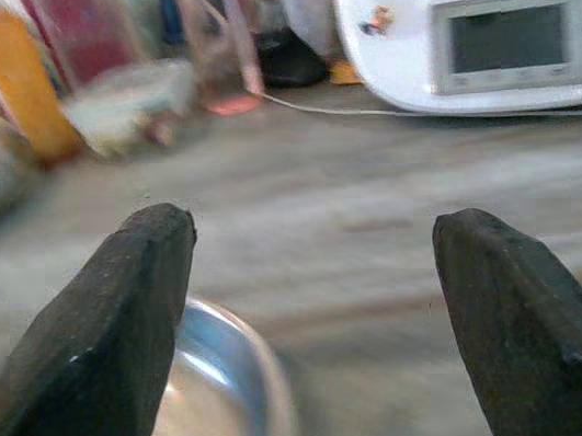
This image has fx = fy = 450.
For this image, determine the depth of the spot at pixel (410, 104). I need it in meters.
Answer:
around 0.384 m
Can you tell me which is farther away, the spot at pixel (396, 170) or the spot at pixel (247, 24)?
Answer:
the spot at pixel (247, 24)
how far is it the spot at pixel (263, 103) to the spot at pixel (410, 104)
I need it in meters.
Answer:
around 0.198 m
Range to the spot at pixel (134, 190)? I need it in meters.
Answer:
around 0.387 m
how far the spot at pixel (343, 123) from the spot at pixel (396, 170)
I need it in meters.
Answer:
around 0.111 m
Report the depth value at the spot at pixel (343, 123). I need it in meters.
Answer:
around 0.435 m
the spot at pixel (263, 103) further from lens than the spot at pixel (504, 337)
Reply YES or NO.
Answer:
YES
